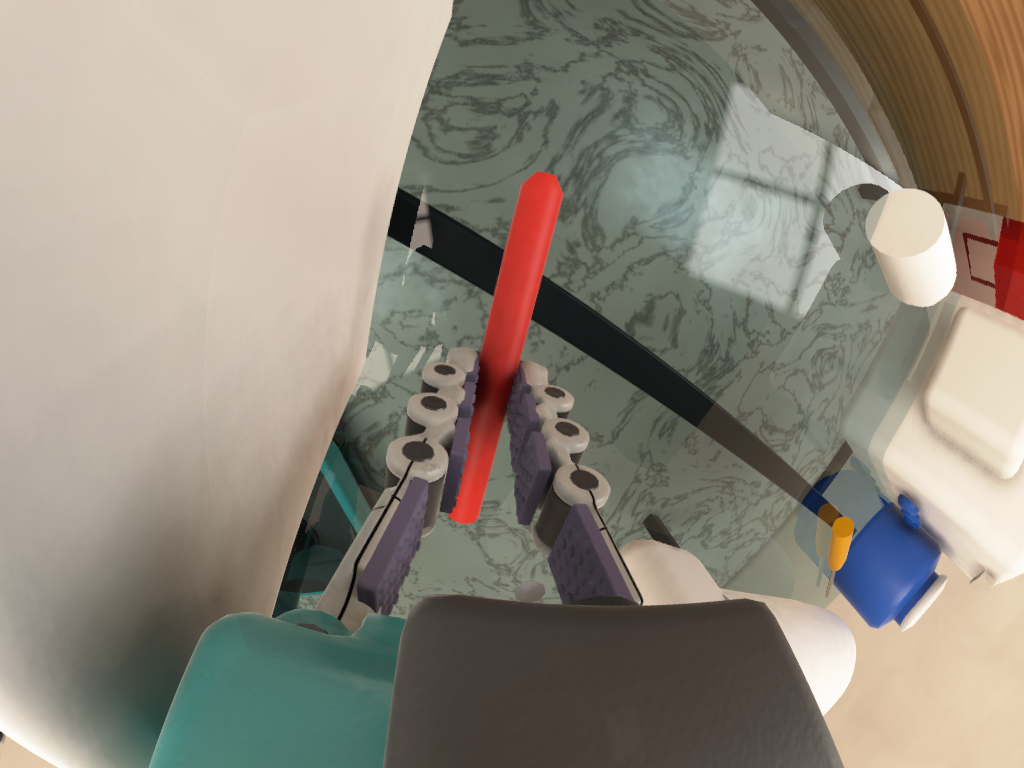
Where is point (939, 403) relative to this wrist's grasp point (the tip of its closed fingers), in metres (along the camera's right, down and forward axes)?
(0.646, 0.023, 0.184)

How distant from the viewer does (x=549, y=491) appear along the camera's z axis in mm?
100

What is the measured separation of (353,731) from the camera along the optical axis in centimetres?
2.5

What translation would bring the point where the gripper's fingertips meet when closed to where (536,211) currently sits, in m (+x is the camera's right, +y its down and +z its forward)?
(0.016, -0.067, -0.021)

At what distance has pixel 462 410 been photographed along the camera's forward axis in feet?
0.39

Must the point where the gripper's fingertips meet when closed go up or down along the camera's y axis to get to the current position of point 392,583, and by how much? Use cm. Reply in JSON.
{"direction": "down", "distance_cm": 3.2}

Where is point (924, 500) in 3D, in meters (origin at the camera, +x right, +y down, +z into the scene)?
(0.721, 0.204, 0.389)

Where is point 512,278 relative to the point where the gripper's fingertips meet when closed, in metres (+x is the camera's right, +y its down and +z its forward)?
(0.007, -0.044, -0.011)

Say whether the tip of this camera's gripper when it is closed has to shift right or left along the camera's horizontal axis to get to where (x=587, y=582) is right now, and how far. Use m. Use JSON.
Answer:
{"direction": "right", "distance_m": 0.023}

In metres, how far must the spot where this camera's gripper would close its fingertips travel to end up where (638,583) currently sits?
0.28

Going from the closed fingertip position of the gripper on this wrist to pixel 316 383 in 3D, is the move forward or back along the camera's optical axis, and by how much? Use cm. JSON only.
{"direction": "back", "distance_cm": 3.5}

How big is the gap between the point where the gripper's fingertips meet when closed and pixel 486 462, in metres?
0.03

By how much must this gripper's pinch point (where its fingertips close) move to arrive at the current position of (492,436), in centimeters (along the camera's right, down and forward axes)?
(-0.1, 1.6, 1.3)

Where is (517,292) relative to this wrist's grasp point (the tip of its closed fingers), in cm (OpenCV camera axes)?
(0.9, -3.9, -1.0)

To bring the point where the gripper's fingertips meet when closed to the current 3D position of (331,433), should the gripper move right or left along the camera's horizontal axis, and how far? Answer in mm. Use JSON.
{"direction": "left", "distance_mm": 70}

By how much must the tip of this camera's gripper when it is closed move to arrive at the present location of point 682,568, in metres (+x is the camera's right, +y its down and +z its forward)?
(0.179, 0.180, 0.190)

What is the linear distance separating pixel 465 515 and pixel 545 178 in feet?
0.49

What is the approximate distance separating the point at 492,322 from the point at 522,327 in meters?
0.01

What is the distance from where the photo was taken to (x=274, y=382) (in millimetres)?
74
